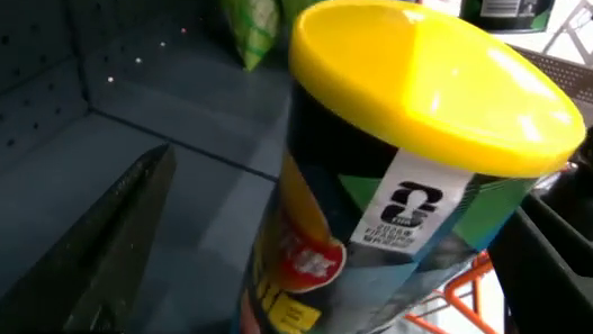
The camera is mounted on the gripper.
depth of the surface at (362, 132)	7.2 cm
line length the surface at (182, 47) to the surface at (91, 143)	22.8 cm
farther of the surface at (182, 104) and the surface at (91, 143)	the surface at (182, 104)
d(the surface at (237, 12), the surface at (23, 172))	30.1 cm
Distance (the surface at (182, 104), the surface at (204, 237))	18.6 cm
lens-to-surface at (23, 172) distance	27.3 cm
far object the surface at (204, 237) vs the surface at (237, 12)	the surface at (237, 12)
